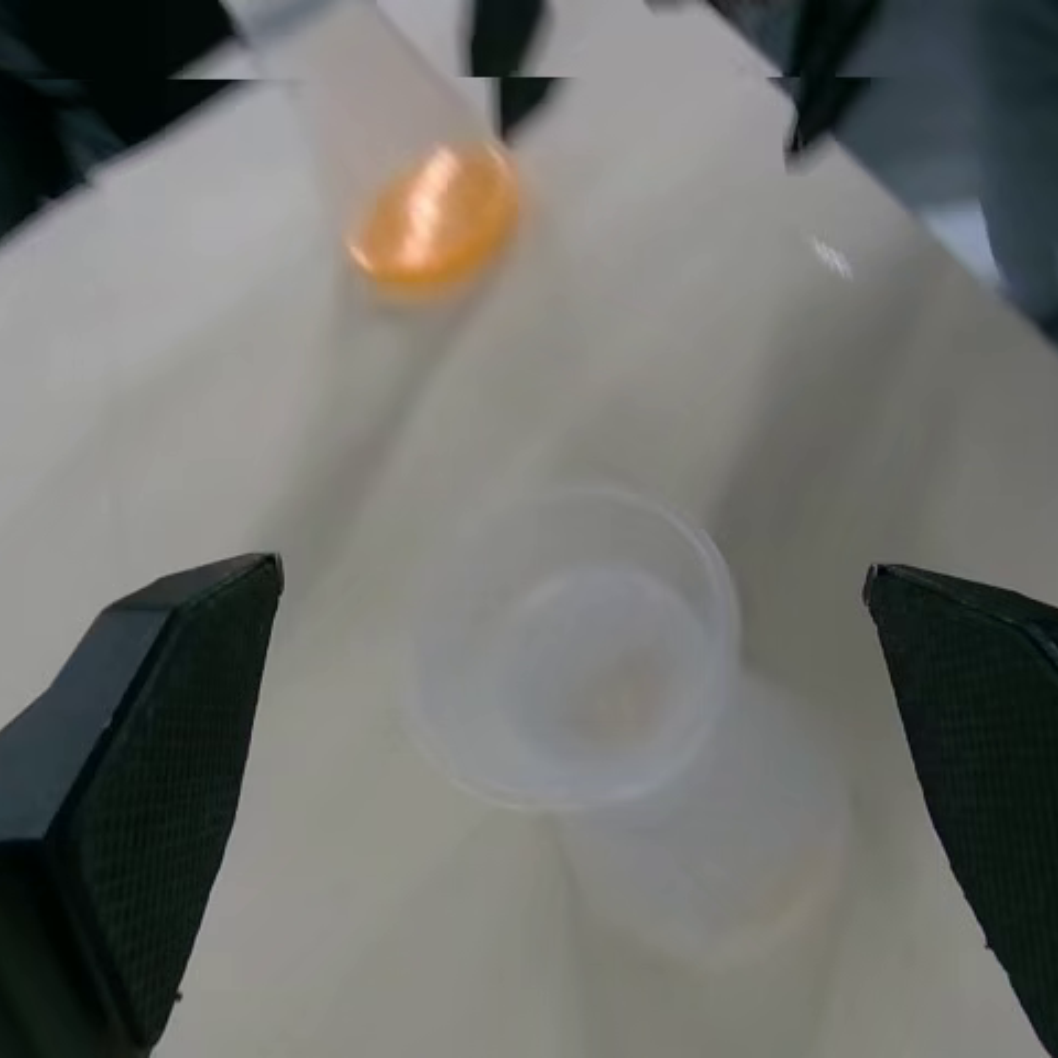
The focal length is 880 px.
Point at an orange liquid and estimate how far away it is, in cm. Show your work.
Location: (441, 219)
Opposite edges: (366, 273), (512, 171)
Span in the image = √((512 − 366)² + (273 − 171)²) = 178 px
True span ≈ 9.7 cm
Distance = focal length × true span ÷ span in the image = 880 × 9.7 ÷ 178 = 48.0 cm
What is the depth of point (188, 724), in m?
0.073
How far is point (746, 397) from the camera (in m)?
0.352
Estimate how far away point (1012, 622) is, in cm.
7.5
